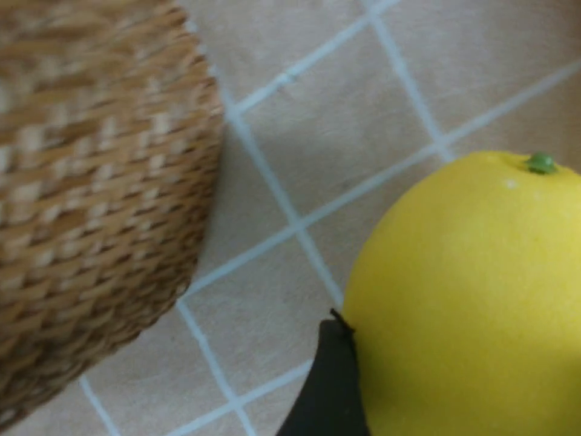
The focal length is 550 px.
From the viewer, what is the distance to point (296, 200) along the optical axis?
162mm

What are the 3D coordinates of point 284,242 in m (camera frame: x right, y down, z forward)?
(-0.002, 0.007, 0.164)

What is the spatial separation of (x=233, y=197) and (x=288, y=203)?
17mm

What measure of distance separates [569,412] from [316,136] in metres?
0.097

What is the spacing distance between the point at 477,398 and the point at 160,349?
115mm

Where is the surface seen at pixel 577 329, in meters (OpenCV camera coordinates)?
(0.046, 0.018, 0.088)

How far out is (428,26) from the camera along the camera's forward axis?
0.486 ft

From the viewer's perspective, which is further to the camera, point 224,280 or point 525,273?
point 224,280

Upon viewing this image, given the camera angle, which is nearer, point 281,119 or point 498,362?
point 498,362

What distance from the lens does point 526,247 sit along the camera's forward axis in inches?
3.62

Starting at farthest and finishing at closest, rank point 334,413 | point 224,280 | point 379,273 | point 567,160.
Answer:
point 224,280 → point 567,160 → point 379,273 → point 334,413

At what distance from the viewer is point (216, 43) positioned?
16.2 centimetres

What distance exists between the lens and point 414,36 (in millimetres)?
149

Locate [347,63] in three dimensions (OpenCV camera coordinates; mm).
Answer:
(16, -43, 154)

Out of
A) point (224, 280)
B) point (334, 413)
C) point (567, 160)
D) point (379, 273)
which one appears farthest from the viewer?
point (224, 280)

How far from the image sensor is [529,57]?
0.144m

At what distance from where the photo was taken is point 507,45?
14.4cm

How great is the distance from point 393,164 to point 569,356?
0.078m

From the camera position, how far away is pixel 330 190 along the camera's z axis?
0.159 m

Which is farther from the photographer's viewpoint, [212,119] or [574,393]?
[212,119]

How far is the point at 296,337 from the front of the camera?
16.6 cm

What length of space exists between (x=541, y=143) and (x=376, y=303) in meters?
0.074

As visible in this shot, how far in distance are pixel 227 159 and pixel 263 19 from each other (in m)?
0.042
